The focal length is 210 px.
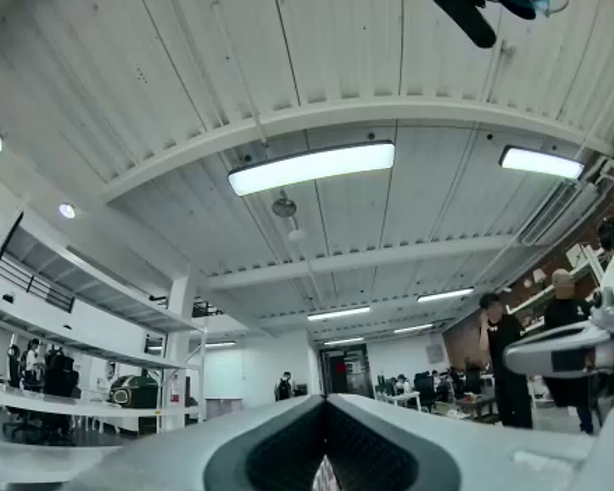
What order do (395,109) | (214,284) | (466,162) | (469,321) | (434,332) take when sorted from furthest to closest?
(434,332), (469,321), (214,284), (466,162), (395,109)

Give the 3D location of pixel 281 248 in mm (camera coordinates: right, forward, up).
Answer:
(-324, 2719, -32)

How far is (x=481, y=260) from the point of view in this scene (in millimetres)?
3231

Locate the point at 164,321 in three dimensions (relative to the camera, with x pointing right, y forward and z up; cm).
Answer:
(-140.5, 175.6, -68.1)

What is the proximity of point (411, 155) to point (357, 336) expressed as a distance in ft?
14.24

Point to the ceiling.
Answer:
[284, 51]

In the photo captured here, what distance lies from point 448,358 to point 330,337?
346.0cm

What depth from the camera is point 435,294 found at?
3433 mm

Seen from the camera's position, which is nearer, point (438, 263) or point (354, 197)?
point (354, 197)

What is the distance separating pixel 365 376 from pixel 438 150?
207.19 inches

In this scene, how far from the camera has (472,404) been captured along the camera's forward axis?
5.576 feet

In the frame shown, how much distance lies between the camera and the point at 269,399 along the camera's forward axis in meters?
4.04

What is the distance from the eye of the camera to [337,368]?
193.72 inches

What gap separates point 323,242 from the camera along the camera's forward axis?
269.9 cm

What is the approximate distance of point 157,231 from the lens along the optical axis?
225.2 centimetres

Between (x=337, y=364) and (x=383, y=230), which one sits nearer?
(x=383, y=230)

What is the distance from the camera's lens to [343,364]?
4.97 meters

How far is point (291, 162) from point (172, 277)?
2270mm
